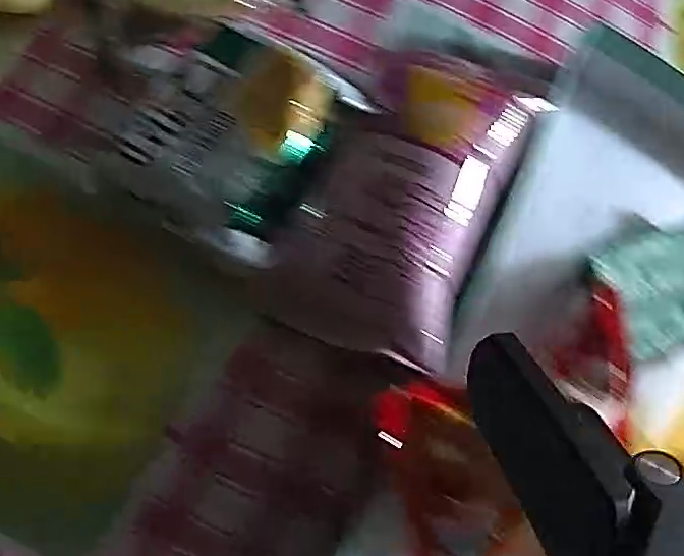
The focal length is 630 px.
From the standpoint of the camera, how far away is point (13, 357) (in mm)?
176

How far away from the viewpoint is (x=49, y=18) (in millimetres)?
205

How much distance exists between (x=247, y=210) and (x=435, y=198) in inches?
2.02

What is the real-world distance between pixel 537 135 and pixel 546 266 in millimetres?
46

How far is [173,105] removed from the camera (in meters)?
0.18

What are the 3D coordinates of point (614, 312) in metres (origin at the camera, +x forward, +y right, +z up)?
(0.171, 0.080, -0.012)

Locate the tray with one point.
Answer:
(582, 68)

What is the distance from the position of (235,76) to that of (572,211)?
0.426ft

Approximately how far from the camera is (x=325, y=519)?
18.2 cm

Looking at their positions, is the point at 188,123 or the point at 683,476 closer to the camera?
the point at 683,476

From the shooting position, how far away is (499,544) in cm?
15.6

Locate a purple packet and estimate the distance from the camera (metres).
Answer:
(389, 220), 0.168 metres

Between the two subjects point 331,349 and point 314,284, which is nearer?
point 314,284

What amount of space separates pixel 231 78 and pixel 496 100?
82 millimetres

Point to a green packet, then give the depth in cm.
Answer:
[227, 137], 17.2 cm

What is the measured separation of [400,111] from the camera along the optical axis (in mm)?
181

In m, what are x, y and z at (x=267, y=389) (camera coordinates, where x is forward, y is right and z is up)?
(0.189, -0.022, -0.034)

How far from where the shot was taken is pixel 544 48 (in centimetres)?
23.9

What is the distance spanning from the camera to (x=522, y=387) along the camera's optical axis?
0.10 metres

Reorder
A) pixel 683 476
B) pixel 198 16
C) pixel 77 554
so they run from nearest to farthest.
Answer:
pixel 683 476 < pixel 77 554 < pixel 198 16
